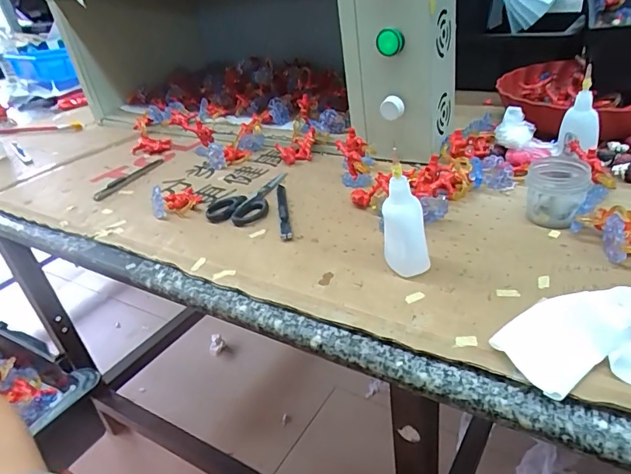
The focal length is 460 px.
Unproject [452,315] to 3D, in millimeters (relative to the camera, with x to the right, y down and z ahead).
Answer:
(97, 55, 319)

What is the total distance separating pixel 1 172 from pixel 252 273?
2.036 ft

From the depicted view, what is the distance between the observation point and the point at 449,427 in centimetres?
104.3

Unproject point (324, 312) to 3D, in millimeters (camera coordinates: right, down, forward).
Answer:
(8, 57, 347)

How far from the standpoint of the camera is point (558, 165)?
40.9 cm

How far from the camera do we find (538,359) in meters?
0.27

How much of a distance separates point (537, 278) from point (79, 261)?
45.4cm

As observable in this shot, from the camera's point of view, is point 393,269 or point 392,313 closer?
point 392,313

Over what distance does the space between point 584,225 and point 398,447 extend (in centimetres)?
30.5

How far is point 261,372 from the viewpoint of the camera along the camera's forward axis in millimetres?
1341

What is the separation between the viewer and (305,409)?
3.920 ft

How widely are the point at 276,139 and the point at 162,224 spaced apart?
0.24 meters

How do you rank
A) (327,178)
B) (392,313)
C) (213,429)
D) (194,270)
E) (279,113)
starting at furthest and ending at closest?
1. (213,429)
2. (279,113)
3. (327,178)
4. (194,270)
5. (392,313)

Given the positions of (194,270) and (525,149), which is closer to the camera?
(194,270)

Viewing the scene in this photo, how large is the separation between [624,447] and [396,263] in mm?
192

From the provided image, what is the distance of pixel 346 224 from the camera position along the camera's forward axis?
0.46 meters

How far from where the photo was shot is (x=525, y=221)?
1.363ft

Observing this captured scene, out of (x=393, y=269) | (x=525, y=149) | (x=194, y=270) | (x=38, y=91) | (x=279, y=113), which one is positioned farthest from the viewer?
(x=38, y=91)

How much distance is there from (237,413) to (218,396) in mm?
91

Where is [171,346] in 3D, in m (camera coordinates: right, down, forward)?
(-0.433, 0.332, 1.445)

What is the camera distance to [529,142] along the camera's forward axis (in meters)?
0.50

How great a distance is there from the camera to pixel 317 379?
1253 millimetres

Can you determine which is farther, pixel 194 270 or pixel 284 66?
pixel 284 66
